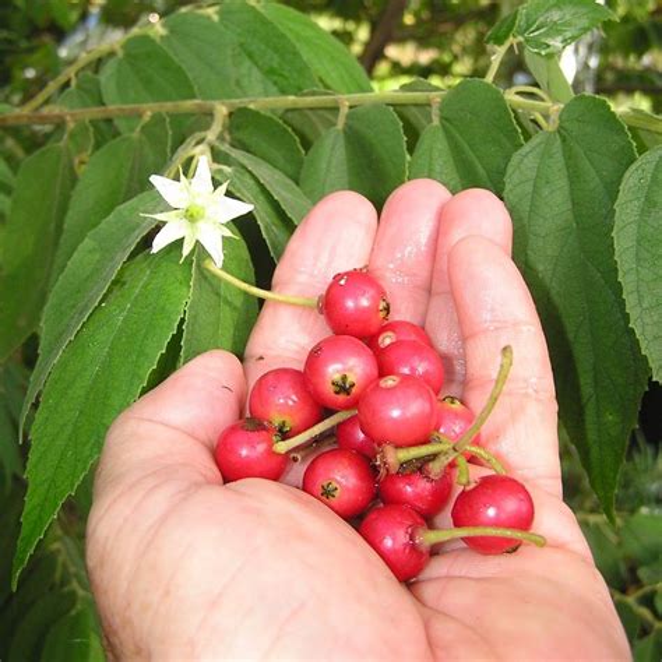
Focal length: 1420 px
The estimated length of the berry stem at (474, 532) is 0.02 m.
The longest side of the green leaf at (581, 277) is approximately 0.08 m.
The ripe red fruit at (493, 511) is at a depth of 0.24 m.
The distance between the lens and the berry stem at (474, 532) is 0.24 m.
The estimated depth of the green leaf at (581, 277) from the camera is 0.26 m.
